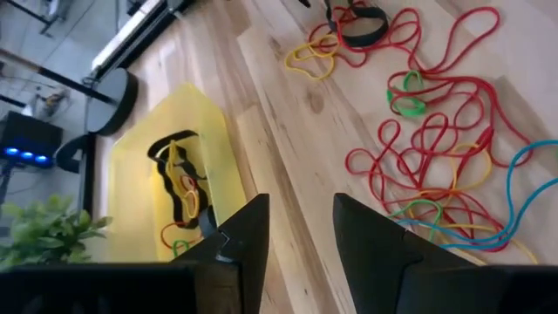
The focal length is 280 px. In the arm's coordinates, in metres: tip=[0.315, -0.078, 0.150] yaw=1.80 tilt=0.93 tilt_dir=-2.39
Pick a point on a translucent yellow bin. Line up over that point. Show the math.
Translucent yellow bin: pixel (140, 201)
Spot straight below the gripper: (402, 248)
Gap right in the picture ≈ -0.353 m
Gap up in the picture ≈ 0.085 m
Picture right, in the arm's axes = (cos(yaw), sin(yaw)) = (cos(1.80), sin(1.80)) = (-0.227, 0.974)
Picture up, in the arm's axes = (-sin(yaw), cos(yaw)) = (-0.974, -0.227)
Move = gap right * picture right + gap up * picture up = -0.353 * (-0.227, 0.974) + 0.085 * (-0.974, -0.227) = (-0.003, -0.363) m
Goal = tip + move = (0.315, -0.078) + (-0.003, -0.363) = (0.312, -0.441) m
Distance to move = sqrt((-0.003)^2 + (-0.363)^2) = 0.363 m
Already lined up (within 0.02 m)? 0.363 >= 0.02, so no
